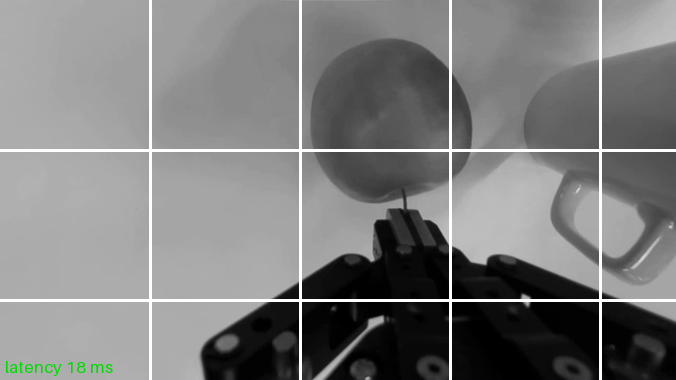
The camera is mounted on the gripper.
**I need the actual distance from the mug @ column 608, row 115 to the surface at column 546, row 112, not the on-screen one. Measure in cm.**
4.2

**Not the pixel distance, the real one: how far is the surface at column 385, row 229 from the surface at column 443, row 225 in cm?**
9.0

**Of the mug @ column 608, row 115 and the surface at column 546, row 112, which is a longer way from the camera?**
surface at column 546, row 112

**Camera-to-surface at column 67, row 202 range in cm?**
18.0

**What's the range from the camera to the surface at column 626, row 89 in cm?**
14.9

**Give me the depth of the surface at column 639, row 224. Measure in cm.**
25.2

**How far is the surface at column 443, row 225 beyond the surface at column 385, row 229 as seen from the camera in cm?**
7.7

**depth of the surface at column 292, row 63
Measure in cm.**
18.2

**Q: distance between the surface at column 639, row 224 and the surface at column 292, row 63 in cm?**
25.9

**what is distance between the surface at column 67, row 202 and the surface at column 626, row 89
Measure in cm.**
25.9

